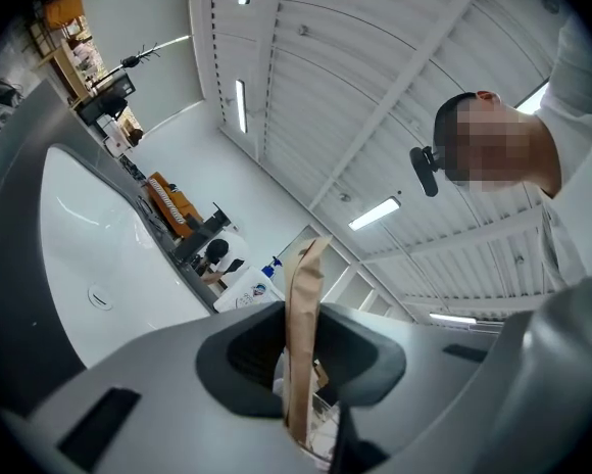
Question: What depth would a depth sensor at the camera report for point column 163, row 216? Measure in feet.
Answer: 8.6 feet

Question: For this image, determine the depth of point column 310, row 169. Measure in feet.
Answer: 9.6 feet

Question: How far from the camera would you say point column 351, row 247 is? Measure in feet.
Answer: 12.4 feet

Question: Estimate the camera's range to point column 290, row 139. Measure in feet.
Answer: 8.7 feet

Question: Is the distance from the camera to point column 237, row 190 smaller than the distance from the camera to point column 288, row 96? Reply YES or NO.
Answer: NO

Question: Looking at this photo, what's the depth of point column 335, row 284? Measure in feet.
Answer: 12.4 feet

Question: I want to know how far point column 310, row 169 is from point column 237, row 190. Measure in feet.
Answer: 6.1 feet

